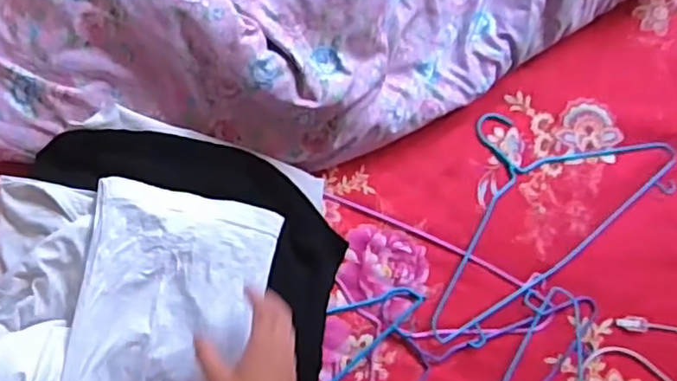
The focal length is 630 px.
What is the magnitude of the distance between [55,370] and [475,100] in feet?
2.029

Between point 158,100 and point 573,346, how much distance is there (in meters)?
0.625

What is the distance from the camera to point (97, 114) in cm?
64.6

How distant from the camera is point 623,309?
95.6 centimetres

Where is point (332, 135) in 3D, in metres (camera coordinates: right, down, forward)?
(-0.014, -0.065, 0.778)

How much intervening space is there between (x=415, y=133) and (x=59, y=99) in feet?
1.463

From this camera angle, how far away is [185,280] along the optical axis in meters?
0.666

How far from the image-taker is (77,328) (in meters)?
0.602

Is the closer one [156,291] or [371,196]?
[156,291]

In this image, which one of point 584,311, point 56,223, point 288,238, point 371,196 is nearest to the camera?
point 56,223

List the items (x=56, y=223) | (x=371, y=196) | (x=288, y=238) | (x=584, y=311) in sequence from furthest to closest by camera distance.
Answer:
(x=584, y=311), (x=371, y=196), (x=288, y=238), (x=56, y=223)

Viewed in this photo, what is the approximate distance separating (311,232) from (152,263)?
20.3 cm

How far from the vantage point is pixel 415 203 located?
86.8 cm

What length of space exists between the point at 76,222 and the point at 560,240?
2.094ft

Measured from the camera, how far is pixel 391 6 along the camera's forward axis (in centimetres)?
79.5

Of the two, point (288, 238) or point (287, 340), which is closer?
point (287, 340)

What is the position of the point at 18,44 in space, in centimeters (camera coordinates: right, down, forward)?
(-35.7, -16.6, 65.1)

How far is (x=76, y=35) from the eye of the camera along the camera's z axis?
65.0 cm

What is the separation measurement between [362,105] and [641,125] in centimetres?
43.6

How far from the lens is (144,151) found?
84.3cm

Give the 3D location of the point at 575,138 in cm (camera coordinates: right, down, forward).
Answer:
(30.3, -6.8, 96.1)

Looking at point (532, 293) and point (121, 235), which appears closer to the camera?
point (121, 235)

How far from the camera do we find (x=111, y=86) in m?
0.671
